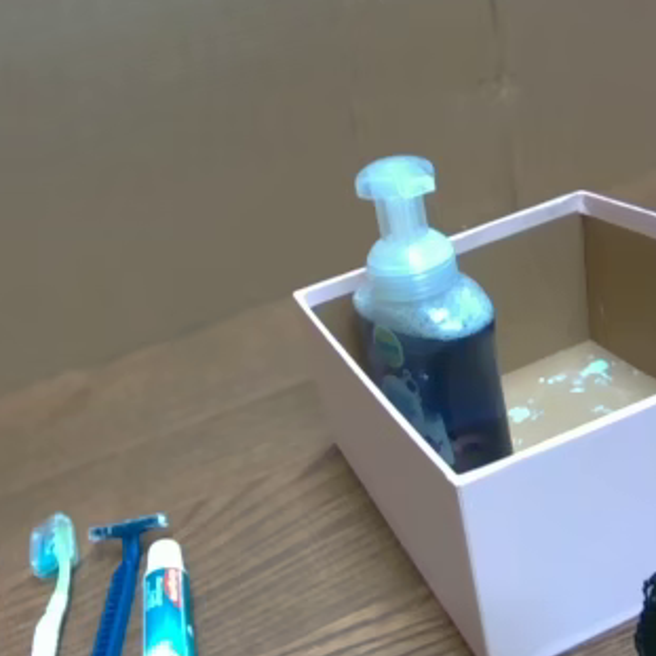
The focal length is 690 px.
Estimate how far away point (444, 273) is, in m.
0.29
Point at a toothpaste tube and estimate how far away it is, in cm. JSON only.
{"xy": [174, 631], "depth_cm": 29.7}
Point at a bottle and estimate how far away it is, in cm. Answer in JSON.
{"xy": [422, 306], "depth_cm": 29.1}
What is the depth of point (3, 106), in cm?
51.0
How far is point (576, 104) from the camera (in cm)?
63.7
